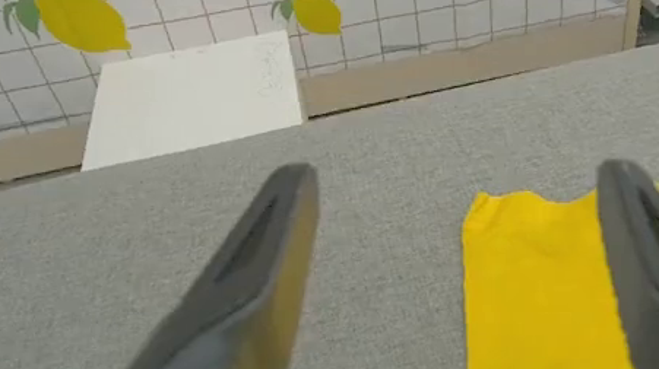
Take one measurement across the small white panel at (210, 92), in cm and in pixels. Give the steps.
Real size ≈ 22.2 cm
Endpoints: (91, 117), (294, 76)
Apparent size = √((294 − 91)² + (117 − 76)²) = 207 px
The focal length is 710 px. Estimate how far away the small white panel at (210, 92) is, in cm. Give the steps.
Distance from the camera = focal length × real size ÷ apparent size = 710 × 22.2 ÷ 207 = 76.1 cm
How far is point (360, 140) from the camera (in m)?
0.36
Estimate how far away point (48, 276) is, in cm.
30.2
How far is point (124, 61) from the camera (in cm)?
83.2
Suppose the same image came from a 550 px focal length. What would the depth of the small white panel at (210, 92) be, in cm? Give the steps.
Distance from the camera = focal length × real size ÷ apparent size = 550 × 22.2 ÷ 207 = 59.0 cm
